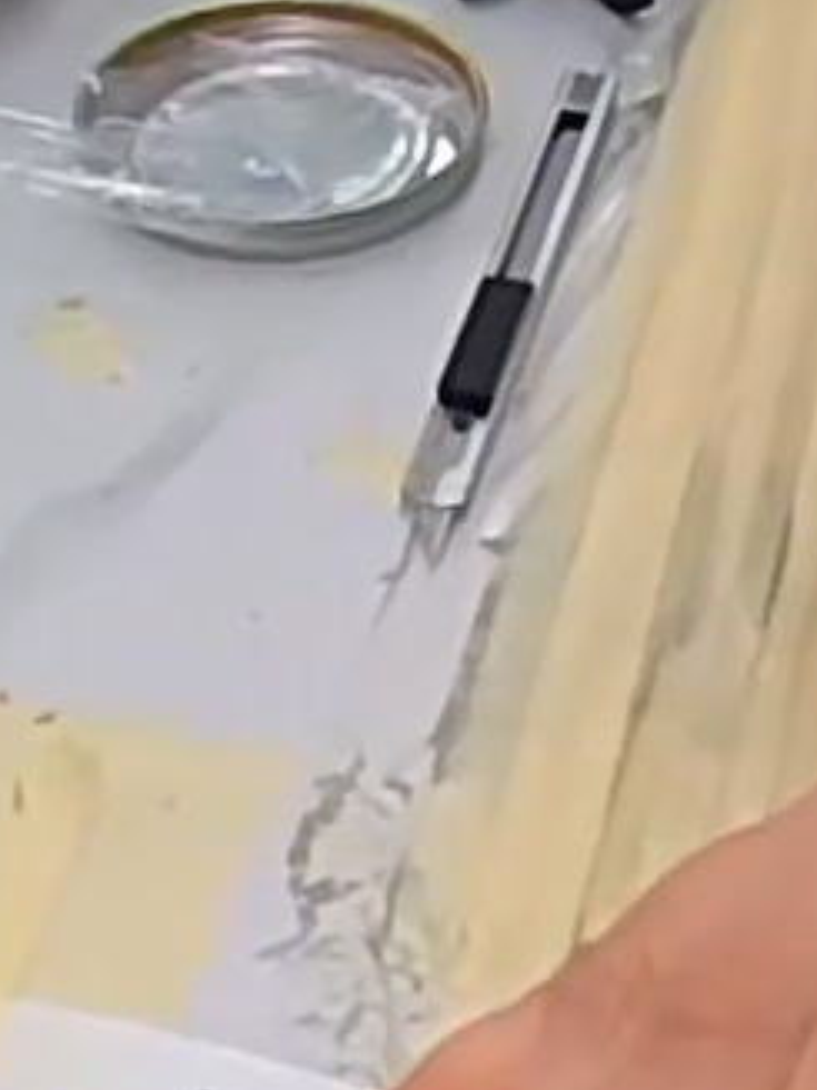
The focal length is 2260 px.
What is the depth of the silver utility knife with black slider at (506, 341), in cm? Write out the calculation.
Edge pixels: (594, 73), (419, 540)
Real size ≈ 8.9 cm
Apparent size = sqrt((594 - 419)^2 + (540 - 73)^2) = 499 px
Depth = focal length * real size / apparent size = 2260 * 8.9 / 499 = 40.3 cm
